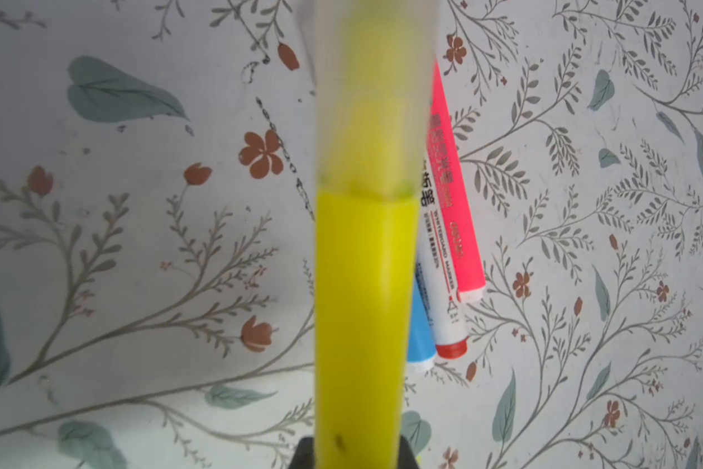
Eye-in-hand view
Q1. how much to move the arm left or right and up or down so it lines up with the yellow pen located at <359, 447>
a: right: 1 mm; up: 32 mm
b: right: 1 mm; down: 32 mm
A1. a

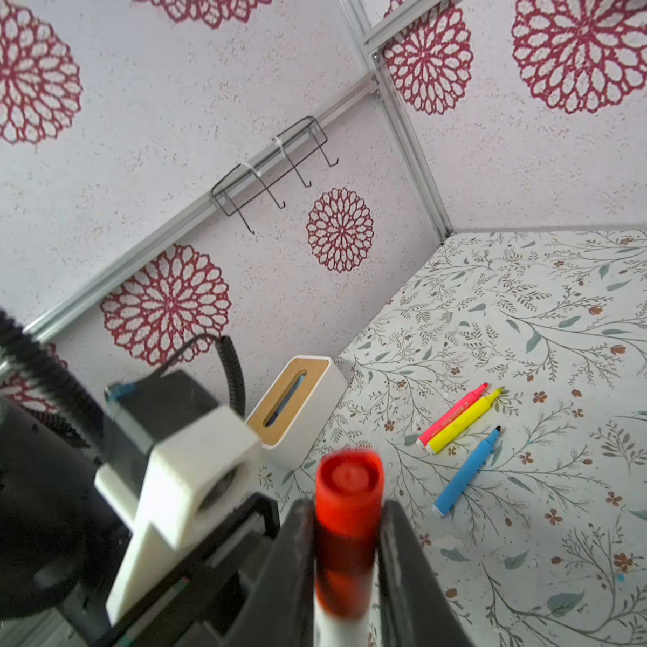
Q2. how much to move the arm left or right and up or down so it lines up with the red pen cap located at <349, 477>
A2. right: 1 mm; up: 19 mm

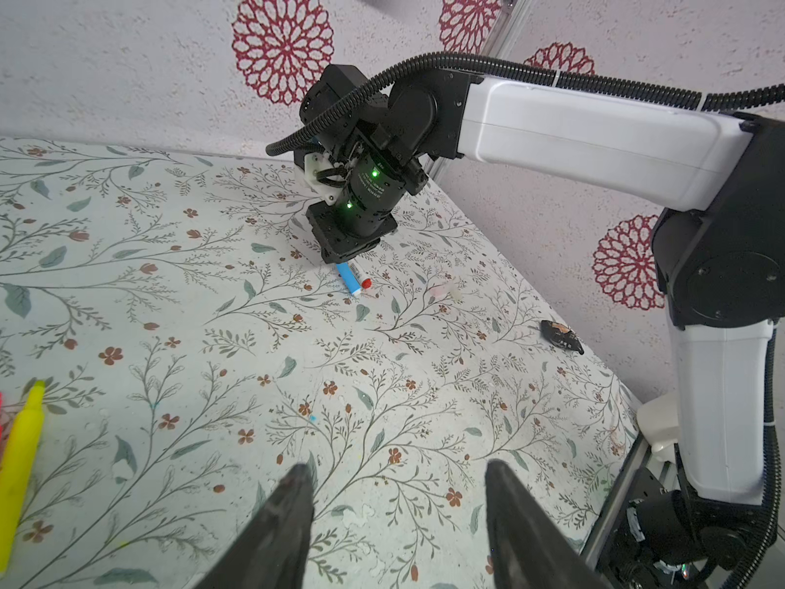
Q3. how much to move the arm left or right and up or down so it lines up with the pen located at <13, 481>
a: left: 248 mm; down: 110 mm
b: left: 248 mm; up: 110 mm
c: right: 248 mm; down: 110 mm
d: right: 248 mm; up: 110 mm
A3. a

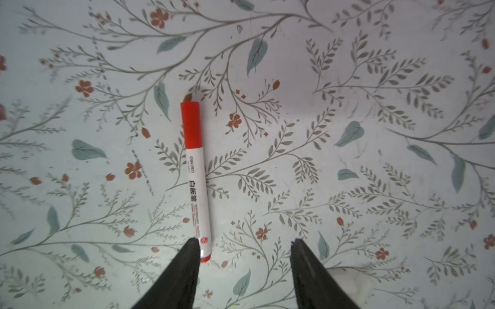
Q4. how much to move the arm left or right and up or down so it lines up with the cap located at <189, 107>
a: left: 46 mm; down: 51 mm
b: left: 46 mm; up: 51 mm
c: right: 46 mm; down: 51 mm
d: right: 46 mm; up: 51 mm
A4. b

